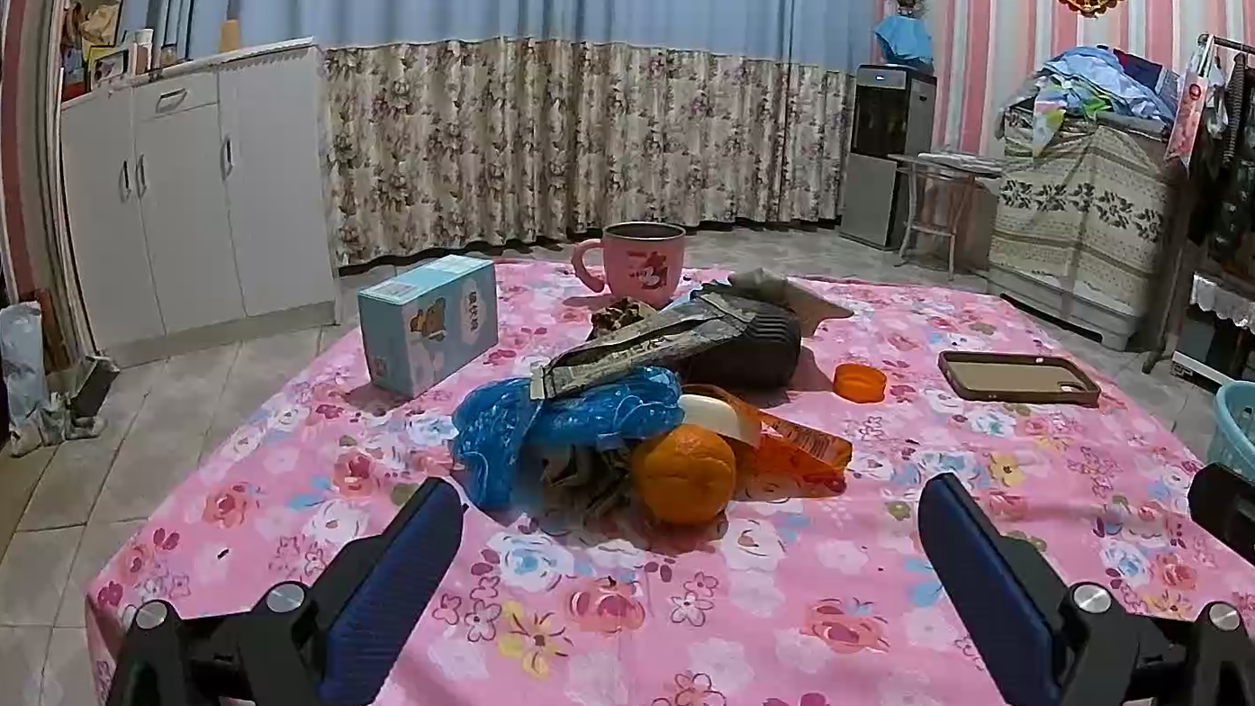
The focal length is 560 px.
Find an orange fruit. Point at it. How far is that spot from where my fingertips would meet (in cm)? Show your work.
Where the fingertips would meet: pixel (685, 472), depth ≈ 13.1 cm
Orange fruit: pixel (685, 464), depth ≈ 23.9 cm
Forward = object depth - fingertip depth = 23.9 - 13.1 = 10.8 cm
Right of the fingertips ≈ 0.0 cm
Down from the fingertips ≈ 2.5 cm
Distance = √(forward² + right² + down²) = √(10.8² + 0.0² + 2.5²) = 11.1 cm
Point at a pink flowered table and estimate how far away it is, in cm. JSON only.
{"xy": [597, 637], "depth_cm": 18.5}
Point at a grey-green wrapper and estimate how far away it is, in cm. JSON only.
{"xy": [632, 348], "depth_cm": 30.2}
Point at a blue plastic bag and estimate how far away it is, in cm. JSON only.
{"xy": [562, 419], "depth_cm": 25.1}
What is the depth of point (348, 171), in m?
1.89
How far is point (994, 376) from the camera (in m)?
0.42
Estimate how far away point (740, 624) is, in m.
0.20
